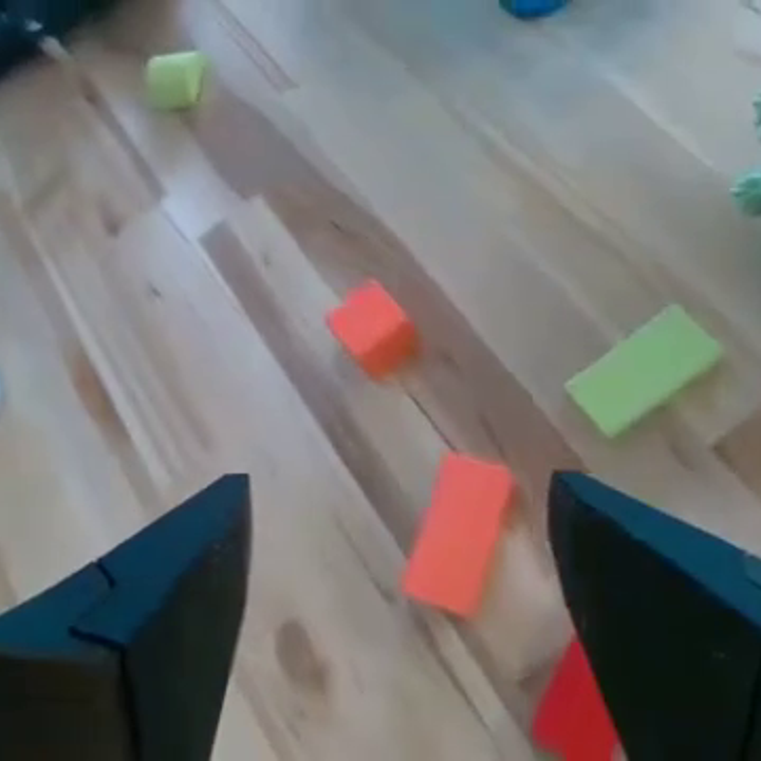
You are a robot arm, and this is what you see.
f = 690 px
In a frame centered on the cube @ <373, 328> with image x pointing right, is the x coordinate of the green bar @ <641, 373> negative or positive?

positive

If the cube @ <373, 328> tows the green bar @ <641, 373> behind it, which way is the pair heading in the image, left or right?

left

